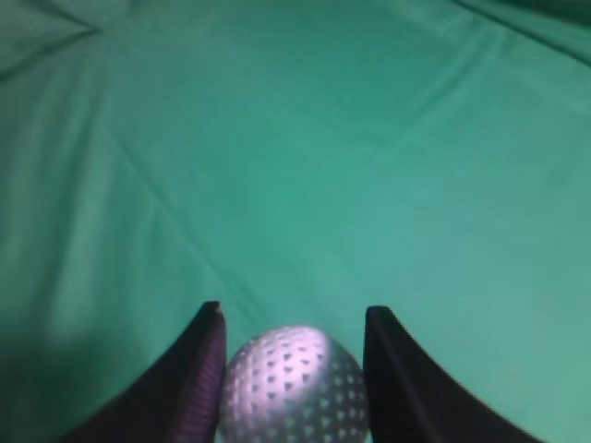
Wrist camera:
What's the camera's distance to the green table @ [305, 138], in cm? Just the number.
44

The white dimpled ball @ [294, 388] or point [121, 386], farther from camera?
point [121, 386]

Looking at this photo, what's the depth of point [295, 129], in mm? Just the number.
452

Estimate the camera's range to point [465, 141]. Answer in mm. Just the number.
403

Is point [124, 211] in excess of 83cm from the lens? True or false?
False

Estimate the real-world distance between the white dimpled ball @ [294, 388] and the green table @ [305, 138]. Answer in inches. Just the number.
14

